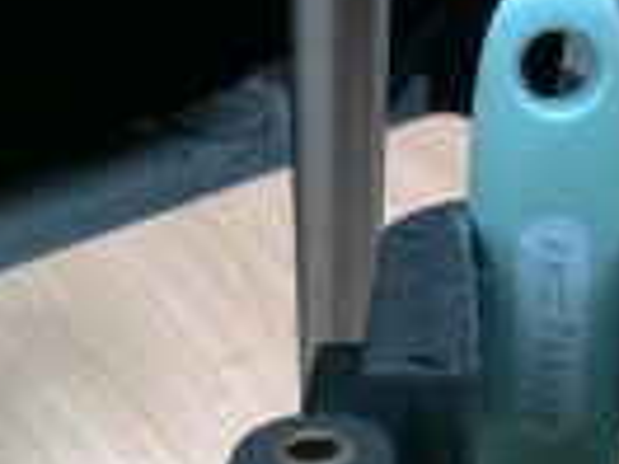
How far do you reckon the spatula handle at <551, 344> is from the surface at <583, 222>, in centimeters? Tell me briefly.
Looks like 1.4 cm.
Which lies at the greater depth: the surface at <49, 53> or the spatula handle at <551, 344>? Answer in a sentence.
It's the surface at <49, 53>.
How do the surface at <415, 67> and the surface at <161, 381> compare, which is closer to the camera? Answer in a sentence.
Pretty sure it's the surface at <161, 381>.
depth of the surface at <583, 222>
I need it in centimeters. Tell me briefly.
Looks like 9.5 cm.
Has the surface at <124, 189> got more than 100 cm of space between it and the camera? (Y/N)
Y
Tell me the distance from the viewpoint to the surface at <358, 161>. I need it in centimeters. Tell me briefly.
Depth: 20.0 cm.
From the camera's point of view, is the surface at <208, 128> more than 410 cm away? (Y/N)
N
